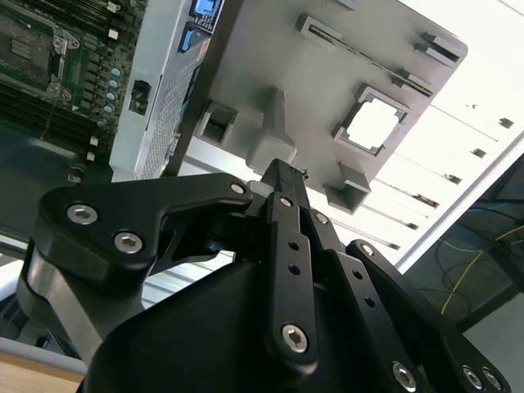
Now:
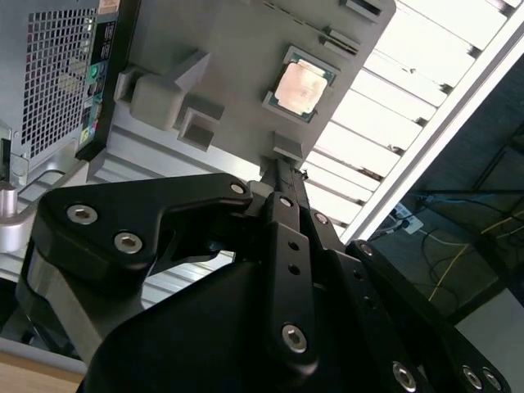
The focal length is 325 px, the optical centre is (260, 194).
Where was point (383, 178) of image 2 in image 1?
[437, 204]
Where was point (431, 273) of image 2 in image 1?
[445, 279]
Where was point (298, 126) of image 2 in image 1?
[365, 158]
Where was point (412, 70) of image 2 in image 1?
[474, 106]
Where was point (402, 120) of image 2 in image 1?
[461, 151]
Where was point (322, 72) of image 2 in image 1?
[395, 110]
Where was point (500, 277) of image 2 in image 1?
[514, 281]
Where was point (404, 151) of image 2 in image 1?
[459, 180]
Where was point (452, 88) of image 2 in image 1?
[512, 123]
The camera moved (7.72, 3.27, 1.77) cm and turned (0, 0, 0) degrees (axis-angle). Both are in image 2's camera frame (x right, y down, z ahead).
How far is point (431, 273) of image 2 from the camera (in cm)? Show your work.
In image 1: (445, 279)
Lens distortion: small
With the camera's turn undone = (445, 279) rotated by (0, 0, 0) degrees = (445, 279)
Disparity in x = 445 − 431 = 14 px
Pixels from centre = 445 − 260 = 185 px
Depth = (focal length × move right − pixels from centre × move ahead) ÷ disparity = (325 × 7.72 − 185 × 1.77) ÷ 14 = (2509 − 327.45) ÷ 14 = 2181.55 ÷ 14 = 155.8 cm
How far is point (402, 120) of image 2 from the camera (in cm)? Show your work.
In image 1: (461, 151)
Lens distortion: small
With the camera's turn undone = (461, 151) rotated by (0, 0, 0) degrees = (461, 151)
Disparity in x = 461 − 402 = 59 px
Pixels from centre = 461 − 260 = 201 px
Depth = (focal length × move right − pixels from centre × move ahead) ÷ disparity = (325 × 7.72 − 201 × 1.77) ÷ 59 = (2509 − 355.77) ÷ 59 = 2153.23 ÷ 59 = 36.5 cm
